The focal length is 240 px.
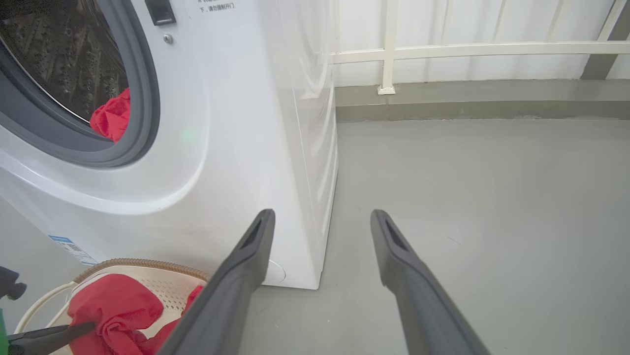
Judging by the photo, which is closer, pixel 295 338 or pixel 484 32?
pixel 295 338

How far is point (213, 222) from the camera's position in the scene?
35.7 cm

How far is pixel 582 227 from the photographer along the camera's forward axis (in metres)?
0.508

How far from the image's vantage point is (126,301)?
30.6 centimetres

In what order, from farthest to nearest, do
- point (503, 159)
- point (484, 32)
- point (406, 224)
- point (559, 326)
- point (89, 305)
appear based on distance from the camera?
point (484, 32) → point (503, 159) → point (406, 224) → point (559, 326) → point (89, 305)

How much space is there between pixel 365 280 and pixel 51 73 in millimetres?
746

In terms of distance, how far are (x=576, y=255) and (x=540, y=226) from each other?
0.280 feet

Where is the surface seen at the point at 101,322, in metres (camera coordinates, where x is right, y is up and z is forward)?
(-0.261, -0.155, 0.285)

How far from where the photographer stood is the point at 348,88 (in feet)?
3.660

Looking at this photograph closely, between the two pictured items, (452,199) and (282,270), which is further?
(452,199)

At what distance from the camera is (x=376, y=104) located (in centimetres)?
97.3

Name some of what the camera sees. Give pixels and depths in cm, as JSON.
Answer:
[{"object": "white railing", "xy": [443, 49], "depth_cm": 91.5}]

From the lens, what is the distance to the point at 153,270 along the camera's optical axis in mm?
408

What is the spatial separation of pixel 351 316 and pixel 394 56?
96.8 centimetres

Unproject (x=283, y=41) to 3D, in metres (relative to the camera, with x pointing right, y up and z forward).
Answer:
(-0.029, 0.148, 0.229)

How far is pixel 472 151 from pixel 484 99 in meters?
0.288

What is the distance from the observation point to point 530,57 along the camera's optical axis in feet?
3.124

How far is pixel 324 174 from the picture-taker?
1.615ft
